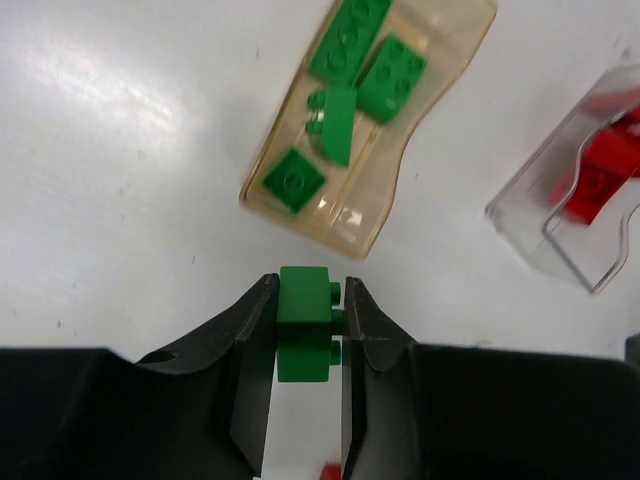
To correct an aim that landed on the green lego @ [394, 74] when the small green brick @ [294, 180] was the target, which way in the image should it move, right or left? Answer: Left
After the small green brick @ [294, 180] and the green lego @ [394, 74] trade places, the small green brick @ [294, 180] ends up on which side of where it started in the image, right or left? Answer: Right
